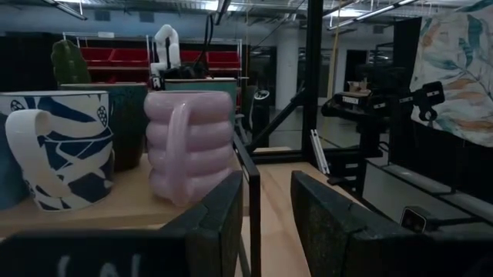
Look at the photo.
The white handle at 28,125: how far in front of the fingers, along the direction the hand points? Round it. -> 7 centimeters
You're trying to reach the green mug at 129,120. Move left or right? -> left
Q: lateral offset of the white handle at 28,125 from the end effector's fingertips. Round it. -> left by 17 centimeters
How deep is the green mug at 129,120 relative to the fingertips, in the gripper's pointing direction? Round it. -> 20 centimeters
